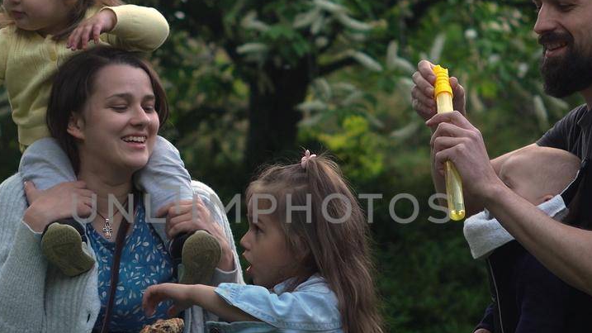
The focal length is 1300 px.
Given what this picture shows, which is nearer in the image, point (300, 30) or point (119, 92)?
point (119, 92)

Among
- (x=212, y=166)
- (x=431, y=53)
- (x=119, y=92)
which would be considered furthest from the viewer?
(x=212, y=166)

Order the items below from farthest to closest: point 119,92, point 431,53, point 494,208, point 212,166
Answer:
point 212,166
point 431,53
point 119,92
point 494,208

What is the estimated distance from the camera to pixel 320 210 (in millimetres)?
4568

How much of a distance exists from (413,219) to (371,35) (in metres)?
1.42

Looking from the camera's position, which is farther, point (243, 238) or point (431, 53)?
point (431, 53)

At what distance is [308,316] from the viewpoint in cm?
428

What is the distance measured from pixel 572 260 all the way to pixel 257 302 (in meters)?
1.01

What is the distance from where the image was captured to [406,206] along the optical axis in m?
8.89

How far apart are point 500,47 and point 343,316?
142 inches

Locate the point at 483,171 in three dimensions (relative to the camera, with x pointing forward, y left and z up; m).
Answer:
(4.05, -0.58, -0.02)

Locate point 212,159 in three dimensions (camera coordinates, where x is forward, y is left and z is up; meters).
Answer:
(9.32, 0.60, 0.05)

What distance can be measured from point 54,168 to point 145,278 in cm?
56

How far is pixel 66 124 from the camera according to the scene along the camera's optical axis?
496 cm

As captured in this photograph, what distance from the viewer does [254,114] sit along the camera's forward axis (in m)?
9.29

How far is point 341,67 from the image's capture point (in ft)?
29.7

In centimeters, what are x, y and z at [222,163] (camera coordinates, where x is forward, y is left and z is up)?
(918, 52, 2)

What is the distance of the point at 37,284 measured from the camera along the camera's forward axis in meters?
4.66

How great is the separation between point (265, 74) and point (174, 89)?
0.61m

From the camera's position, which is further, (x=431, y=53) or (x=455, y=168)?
(x=431, y=53)

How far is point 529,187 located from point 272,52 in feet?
13.5

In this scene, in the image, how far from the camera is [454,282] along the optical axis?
8492 millimetres

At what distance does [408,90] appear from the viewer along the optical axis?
733 cm
